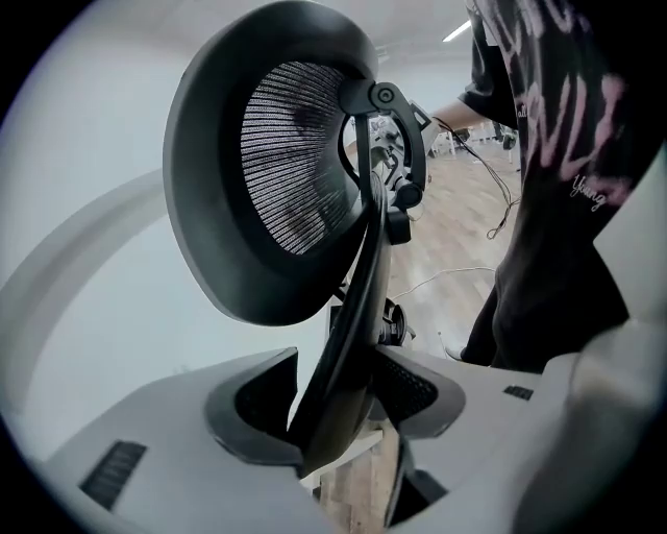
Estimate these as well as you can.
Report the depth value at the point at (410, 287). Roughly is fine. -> 130 centimetres
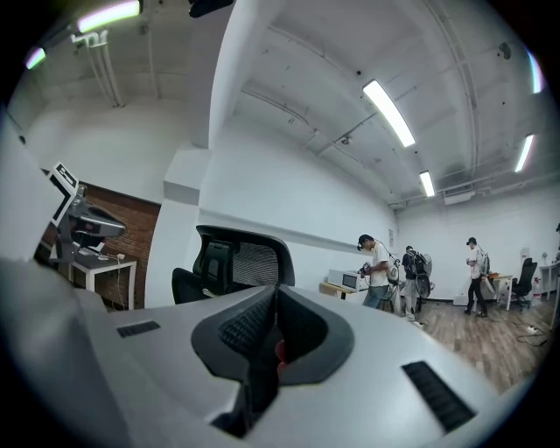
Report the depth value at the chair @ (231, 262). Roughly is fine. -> 31 centimetres
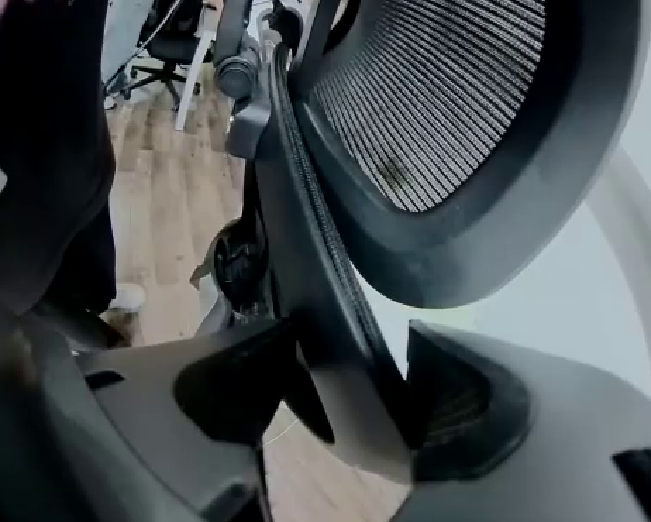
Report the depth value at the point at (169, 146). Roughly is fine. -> 113 centimetres
